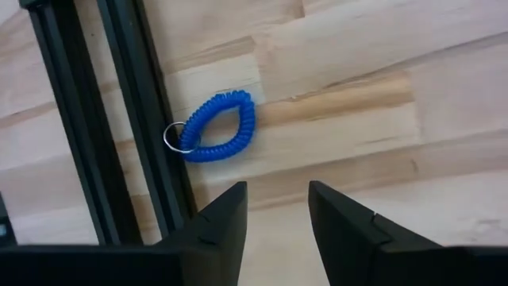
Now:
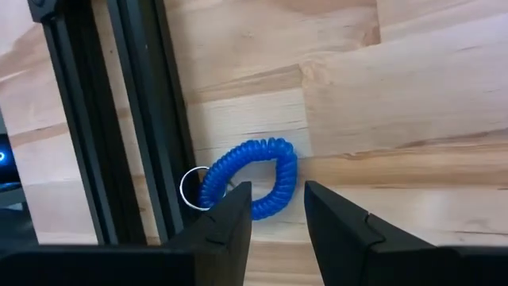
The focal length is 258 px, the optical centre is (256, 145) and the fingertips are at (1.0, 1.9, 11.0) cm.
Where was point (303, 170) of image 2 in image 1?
[259, 114]
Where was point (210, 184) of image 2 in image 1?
[188, 133]
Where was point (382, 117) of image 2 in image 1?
[310, 68]
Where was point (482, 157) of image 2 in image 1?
[374, 88]
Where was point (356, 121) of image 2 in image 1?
[294, 73]
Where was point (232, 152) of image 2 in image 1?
[205, 105]
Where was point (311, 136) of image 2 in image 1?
[263, 87]
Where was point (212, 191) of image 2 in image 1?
[189, 139]
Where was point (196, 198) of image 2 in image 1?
[177, 146]
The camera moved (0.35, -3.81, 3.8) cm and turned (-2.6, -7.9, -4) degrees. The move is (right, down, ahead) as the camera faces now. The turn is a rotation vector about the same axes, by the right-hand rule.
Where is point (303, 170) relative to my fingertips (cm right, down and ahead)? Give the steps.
Match in image 1: (259, 114)
Lens distortion: small
With the camera's turn undone = (259, 114) rotated by (2.6, 7.9, 4) degrees = (298, 103)
Parallax in y = 103 - 170 = -67 px
Pixels from centre = 103 - 145 = -42 px
Depth = (focal length * move down - pixels from centre * move ahead) / parallax = (258 * (-3.81) - (-42) * 3.8) / (-67) = (-982.98 - (-159.6)) / (-67) = -823.38 / (-67) = 12.3 cm
Right of the camera = (x - centre x) * depth / focal length = (303 - 256) * 12.3 / 258 = 2.2 cm
Down from the camera = (y - centre y) * depth / focal length = (170 - 145) * 12.3 / 258 = 1.2 cm
Offset = (right, down, depth) - fingertips = (2.2, 1.2, 12.3) - (1.0, 1.9, 11.0) = (1.2, -0.7, 1.3) cm
Would closing now pinch that exact spot? no
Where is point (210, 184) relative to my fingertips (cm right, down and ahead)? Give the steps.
Match in image 1: (188, 133)
Lens distortion: small
With the camera's turn undone = (188, 133) rotated by (2.6, 7.9, 4) degrees = (226, 118)
Parallax in y = 118 - 184 = -66 px
Pixels from centre = 118 - 145 = -27 px
Depth = (focal length * move down - pixels from centre * move ahead) / parallax = (258 * (-3.81) - (-27) * 3.8) / (-66) = (-982.98 - (-102.6)) / (-66) = -880.38 / (-66) = 13.3 cm
Right of the camera = (x - centre x) * depth / focal length = (210 - 256) * 13.3 / 258 = -2.4 cm
Down from the camera = (y - centre y) * depth / focal length = (184 - 145) * 13.3 / 258 = 2.0 cm
Offset = (right, down, depth) - fingertips = (-2.4, 2.0, 13.3) - (1.0, 1.9, 11.0) = (-3.4, 0.1, 2.3) cm
Would closing now pinch that exact spot? no
